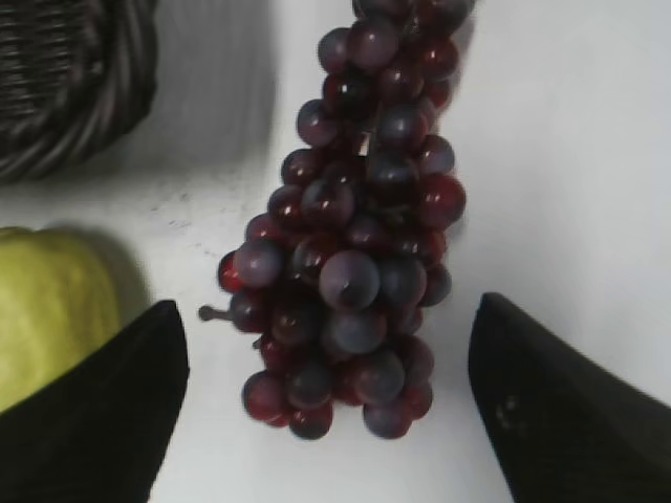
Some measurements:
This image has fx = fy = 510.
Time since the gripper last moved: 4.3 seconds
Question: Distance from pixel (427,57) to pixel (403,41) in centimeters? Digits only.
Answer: 1.0

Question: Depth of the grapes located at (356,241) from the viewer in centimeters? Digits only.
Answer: 16.1

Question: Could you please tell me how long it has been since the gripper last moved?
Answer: It has been 4.3 seconds since the gripper last moved.

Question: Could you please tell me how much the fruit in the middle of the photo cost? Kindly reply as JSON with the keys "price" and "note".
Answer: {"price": null, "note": "The price can't be told from the photo."}

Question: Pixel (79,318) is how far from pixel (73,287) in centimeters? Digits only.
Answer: 1.1

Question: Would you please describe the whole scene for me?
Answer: A bunch of dark red grapes lies on a white surface, between two dark, blurry gripper fingers at the lower edges of the view. On the left there is part of a yellow-green rounded object, and a dark woven item sits in the upper left corner.

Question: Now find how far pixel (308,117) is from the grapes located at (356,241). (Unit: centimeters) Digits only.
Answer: 5.2

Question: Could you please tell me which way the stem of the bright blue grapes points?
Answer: The grapes are dark red, not blue.

